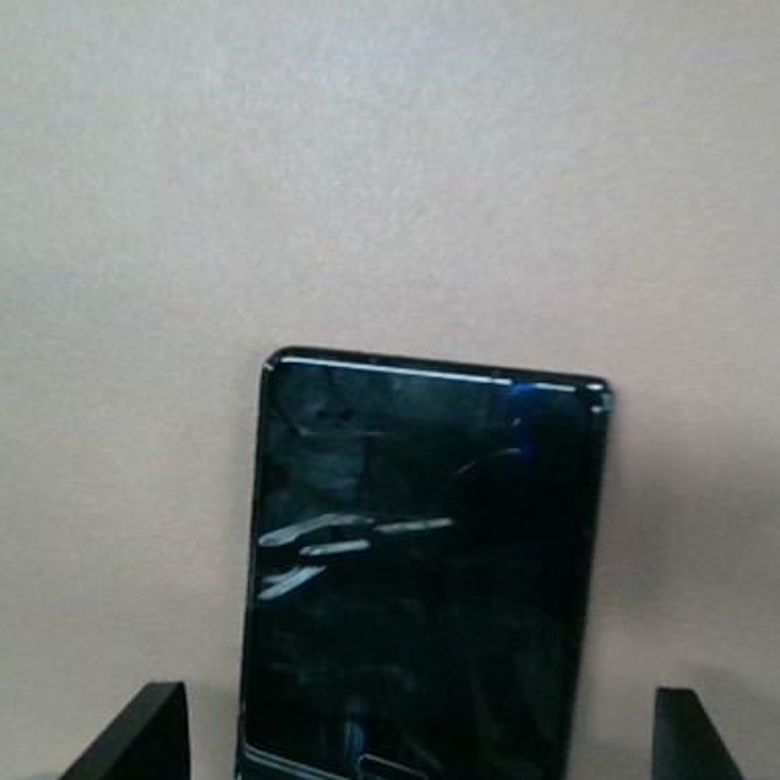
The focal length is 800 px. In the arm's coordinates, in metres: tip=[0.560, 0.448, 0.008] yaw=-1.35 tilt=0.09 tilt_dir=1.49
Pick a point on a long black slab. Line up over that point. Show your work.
Long black slab: pixel (414, 641)
Spot straight below the gripper: (431, 696)
Offset right in the image ≈ -0.003 m
Offset up in the image ≈ 0.012 m
Image right, in the arm's axes = (cos(yaw), sin(yaw)) = (cos(-1.35), sin(-1.35)) = (0.219, -0.976)
Image up, in the arm's axes = (-sin(yaw), cos(yaw)) = (0.976, 0.219)
Move = offset right * image right + offset up * image up = -0.003 * (0.219, -0.976) + 0.012 * (0.976, 0.219) = (0.011, 0.006) m
Goal = tip + move = (0.560, 0.448) + (0.011, 0.006) = (0.571, 0.454) m
Distance to move = sqrt(0.011^2 + 0.006^2) = 0.013 m
Lined up before moving (within 0.02 m)? 0.013 < 0.02, so yes
